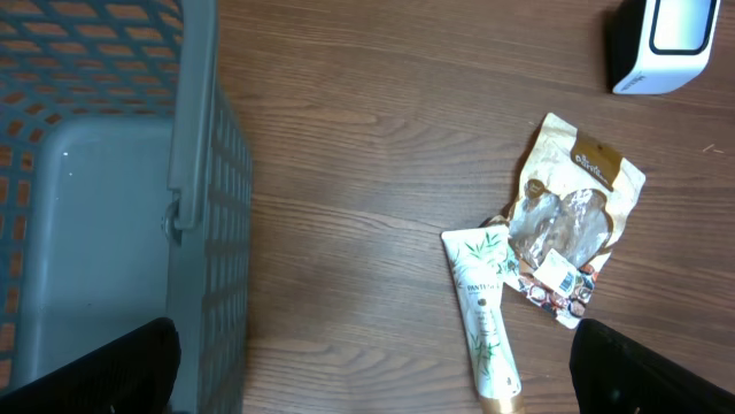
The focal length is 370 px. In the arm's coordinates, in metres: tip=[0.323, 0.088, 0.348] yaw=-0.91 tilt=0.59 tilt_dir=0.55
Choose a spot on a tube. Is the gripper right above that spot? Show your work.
Tube: pixel (484, 262)
Spot straight below the gripper: (345, 272)
Gap right in the picture ≈ 0.158 m
Gap up in the picture ≈ 0.015 m
Picture right, in the arm's axes = (cos(yaw), sin(yaw)) = (cos(-0.91), sin(-0.91)) = (0.614, -0.790)
Picture up, in the arm's axes = (-sin(yaw), cos(yaw)) = (0.790, 0.614)
Move = gap right · picture right + gap up · picture up = 0.158 · (0.614, -0.790) + 0.015 · (0.790, 0.614) = (0.109, -0.116) m
Goal = tip + move = (0.323, 0.088) + (0.109, -0.116) = (0.432, -0.028) m
Length of the move = √(0.109² + (-0.116)²) = 0.159 m
Lined up (within 0.02 m)? 0.159 ≥ 0.02, so no
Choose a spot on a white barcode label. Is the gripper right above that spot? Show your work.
White barcode label: pixel (557, 271)
Spot straight below the gripper: (345, 272)
Gap right in the picture ≈ 0.247 m
Gap up in the picture ≈ 0.005 m
Picture right, in the arm's axes = (cos(yaw), sin(yaw)) = (cos(-0.91), sin(-0.91)) = (0.614, -0.790)
Picture up, in the arm's axes = (-sin(yaw), cos(yaw)) = (0.790, 0.614)
Move = gap right · picture right + gap up · picture up = 0.247 · (0.614, -0.790) + 0.005 · (0.790, 0.614) = (0.156, -0.192) m
Goal = tip + move = (0.323, 0.088) + (0.156, -0.192) = (0.479, -0.104) m
Length of the move = √(0.156² + (-0.192)²) = 0.247 m
Lined up (within 0.02 m)? 0.247 ≥ 0.02, so no
